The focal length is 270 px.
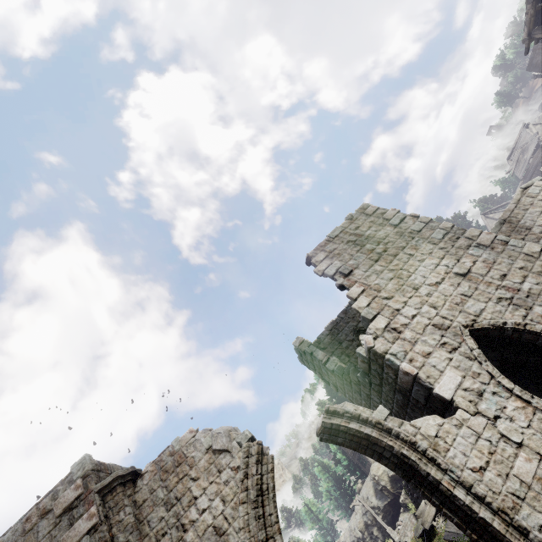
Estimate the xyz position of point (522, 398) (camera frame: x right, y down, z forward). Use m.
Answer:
(5.39, 2.72, 5.79)

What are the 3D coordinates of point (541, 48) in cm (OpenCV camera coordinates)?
(2774, -2279, 2778)

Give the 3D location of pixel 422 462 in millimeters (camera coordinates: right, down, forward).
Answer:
(3051, 3871, 5469)

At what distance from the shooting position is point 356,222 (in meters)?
11.5

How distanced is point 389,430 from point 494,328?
3.95 metres

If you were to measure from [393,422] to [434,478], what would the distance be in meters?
1.15

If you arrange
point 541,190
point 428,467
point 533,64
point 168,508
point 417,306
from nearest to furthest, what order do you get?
point 428,467 → point 168,508 → point 417,306 → point 541,190 → point 533,64

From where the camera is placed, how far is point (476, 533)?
192 inches

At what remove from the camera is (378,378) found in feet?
27.6

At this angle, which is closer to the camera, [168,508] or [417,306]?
[168,508]

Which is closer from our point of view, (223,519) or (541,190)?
(223,519)

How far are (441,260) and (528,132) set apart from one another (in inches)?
1578

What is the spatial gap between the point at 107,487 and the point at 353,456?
1754 inches

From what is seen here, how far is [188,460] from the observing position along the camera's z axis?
6711 millimetres

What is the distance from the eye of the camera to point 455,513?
5.10m

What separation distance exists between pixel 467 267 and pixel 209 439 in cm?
898

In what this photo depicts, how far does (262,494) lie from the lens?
19.5 ft

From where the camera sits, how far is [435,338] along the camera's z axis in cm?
722

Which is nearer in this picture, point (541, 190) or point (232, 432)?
point (232, 432)

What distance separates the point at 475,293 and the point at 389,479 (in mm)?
33292

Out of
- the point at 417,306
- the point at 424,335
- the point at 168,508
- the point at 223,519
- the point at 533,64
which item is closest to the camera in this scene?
the point at 223,519

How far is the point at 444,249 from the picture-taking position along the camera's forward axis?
30.3 ft

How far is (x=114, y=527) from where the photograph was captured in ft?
19.4
